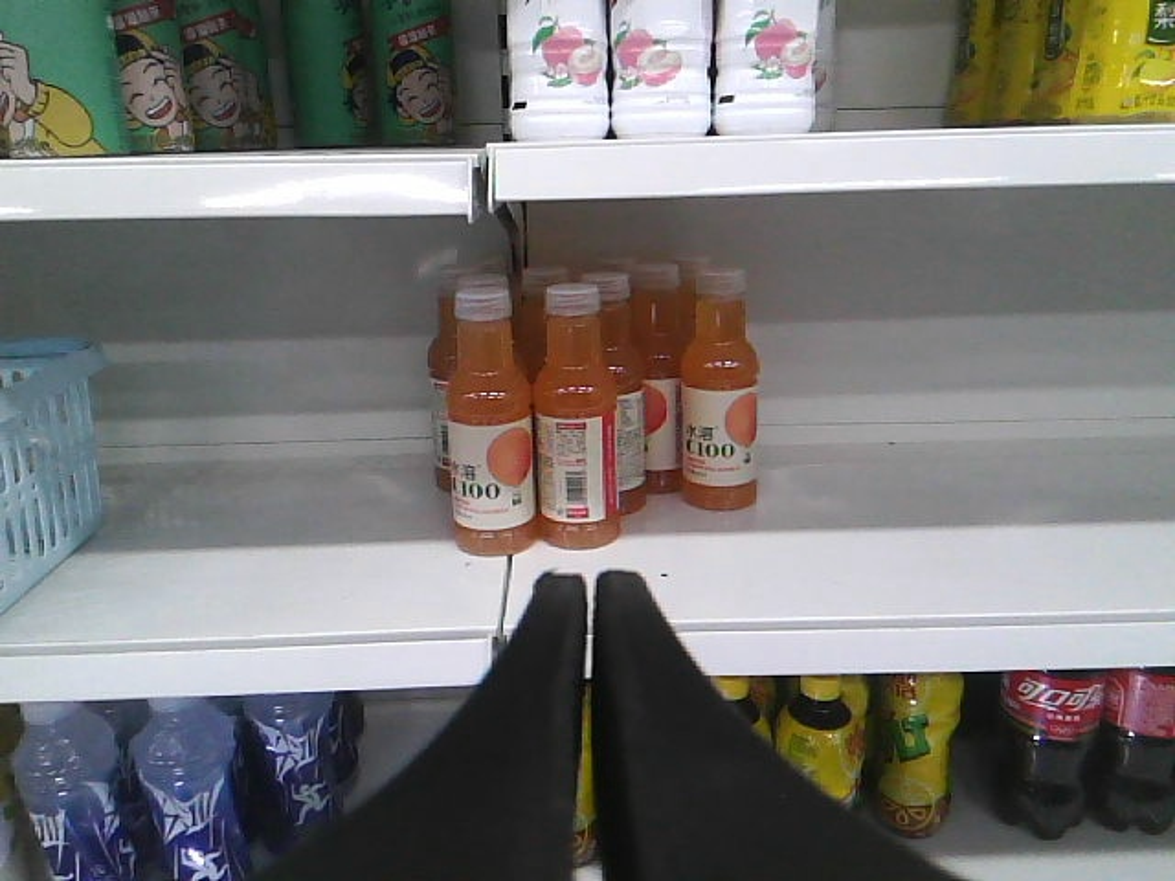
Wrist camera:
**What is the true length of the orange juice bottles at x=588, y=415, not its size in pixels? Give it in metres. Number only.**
0.198

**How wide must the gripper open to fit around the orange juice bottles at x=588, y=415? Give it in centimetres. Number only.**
5.8

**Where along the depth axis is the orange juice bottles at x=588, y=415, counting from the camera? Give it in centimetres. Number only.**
65.5

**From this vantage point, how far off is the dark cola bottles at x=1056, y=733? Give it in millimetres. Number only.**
751

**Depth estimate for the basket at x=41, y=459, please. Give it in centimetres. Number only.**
63.9

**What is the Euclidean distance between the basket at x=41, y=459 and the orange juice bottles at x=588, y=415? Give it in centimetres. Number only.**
38.2

